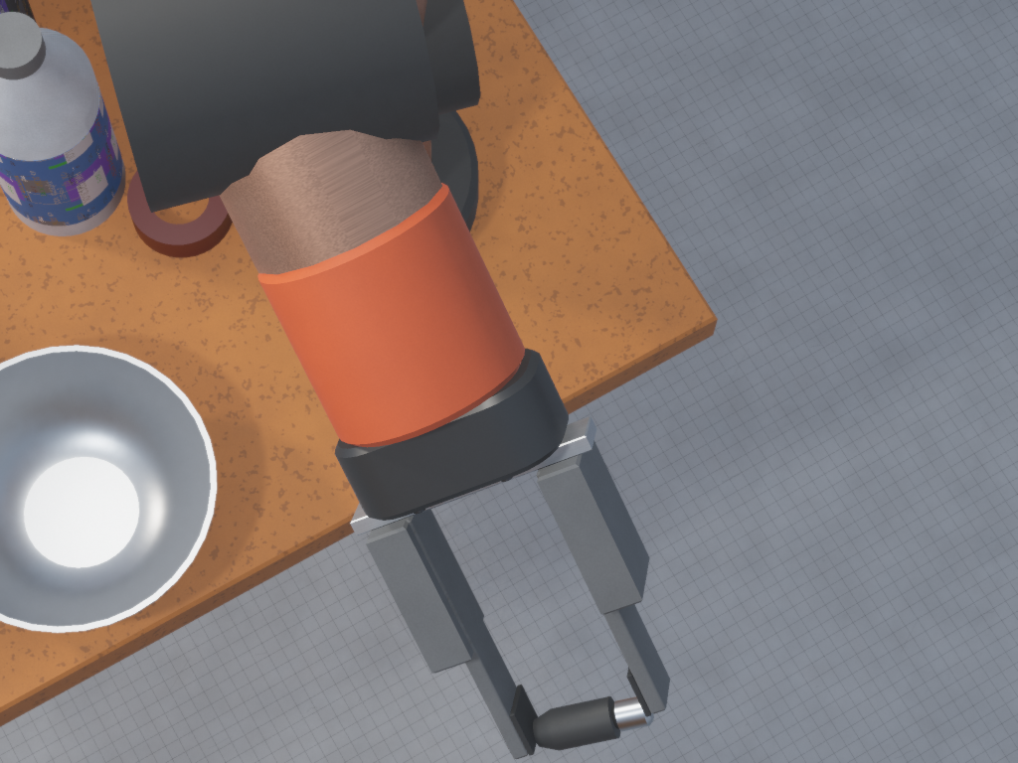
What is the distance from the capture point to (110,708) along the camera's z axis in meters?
2.197

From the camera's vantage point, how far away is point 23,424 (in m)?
1.289

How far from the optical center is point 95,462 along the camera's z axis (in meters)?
1.296

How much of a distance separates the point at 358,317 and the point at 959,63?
168.5 cm

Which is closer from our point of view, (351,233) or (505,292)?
(351,233)

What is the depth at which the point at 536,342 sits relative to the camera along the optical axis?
1.325 meters

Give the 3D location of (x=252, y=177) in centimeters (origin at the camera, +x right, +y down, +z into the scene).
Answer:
(-8.5, -6.7, 81.4)

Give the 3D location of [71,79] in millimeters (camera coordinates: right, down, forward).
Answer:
(-216, -149, 1221)

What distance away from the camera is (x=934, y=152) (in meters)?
2.380

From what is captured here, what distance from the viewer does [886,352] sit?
2.315 metres

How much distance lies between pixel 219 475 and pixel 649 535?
1001 millimetres

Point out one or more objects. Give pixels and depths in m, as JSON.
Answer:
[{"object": "bottle", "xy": [54, 132], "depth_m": 1.225}, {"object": "bowl", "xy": [95, 487], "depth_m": 1.292}]

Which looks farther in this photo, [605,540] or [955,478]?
[955,478]

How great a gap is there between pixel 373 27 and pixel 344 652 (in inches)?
58.05

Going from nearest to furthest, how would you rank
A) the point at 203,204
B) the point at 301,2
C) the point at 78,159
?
the point at 301,2 → the point at 78,159 → the point at 203,204

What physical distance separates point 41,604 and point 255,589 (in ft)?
3.214

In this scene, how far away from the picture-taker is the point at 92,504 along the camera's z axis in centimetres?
128.9

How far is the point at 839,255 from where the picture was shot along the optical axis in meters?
2.345
